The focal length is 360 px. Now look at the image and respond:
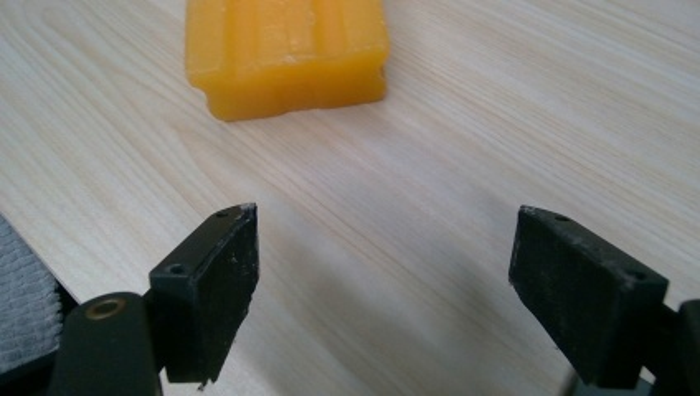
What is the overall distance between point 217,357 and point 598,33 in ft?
0.604

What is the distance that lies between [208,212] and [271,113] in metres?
0.045

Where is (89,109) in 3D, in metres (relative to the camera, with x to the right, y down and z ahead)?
(-0.111, -0.038, 0.152)

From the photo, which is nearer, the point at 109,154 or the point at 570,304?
the point at 570,304

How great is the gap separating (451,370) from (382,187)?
0.210ft

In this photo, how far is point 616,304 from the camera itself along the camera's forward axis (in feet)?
0.204

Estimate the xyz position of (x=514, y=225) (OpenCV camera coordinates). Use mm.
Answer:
(57, 10, 124)

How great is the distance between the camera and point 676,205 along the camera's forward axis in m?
0.123

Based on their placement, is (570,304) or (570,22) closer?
(570,304)

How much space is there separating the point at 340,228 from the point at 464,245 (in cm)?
4.3

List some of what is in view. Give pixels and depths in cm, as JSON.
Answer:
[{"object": "block", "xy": [289, 50], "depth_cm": 11.9}]

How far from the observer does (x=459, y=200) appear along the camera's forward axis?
12.8cm

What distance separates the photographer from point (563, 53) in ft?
0.485

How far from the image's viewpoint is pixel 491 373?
4.27 inches

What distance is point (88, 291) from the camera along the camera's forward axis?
0.125 meters

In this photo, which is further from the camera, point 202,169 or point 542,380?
point 202,169

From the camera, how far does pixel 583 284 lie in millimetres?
69

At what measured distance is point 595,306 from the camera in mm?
66
